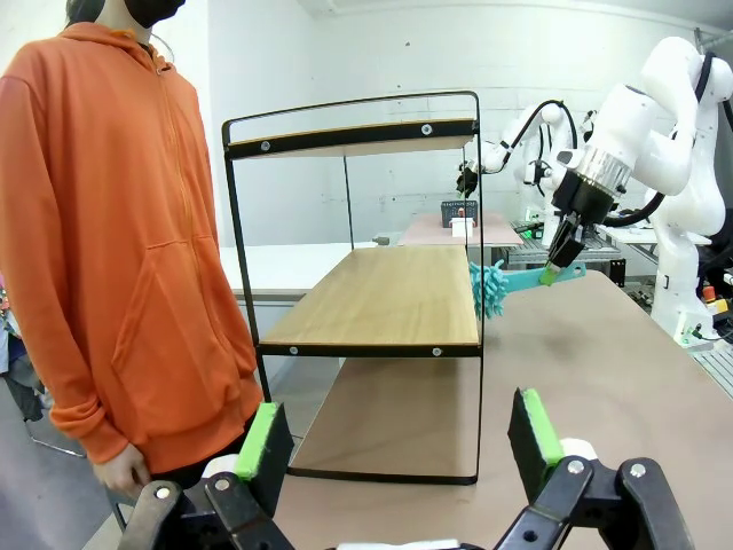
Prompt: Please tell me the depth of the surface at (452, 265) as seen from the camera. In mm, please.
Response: ~566 mm

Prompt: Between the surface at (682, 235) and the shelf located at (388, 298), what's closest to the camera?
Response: The shelf located at (388, 298)

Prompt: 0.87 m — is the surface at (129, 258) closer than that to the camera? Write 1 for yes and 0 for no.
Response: 1

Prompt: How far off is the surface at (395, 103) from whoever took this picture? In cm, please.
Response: ~322.2 cm

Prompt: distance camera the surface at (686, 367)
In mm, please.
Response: ~519 mm

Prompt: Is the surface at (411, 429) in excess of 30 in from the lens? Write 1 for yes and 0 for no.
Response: 0

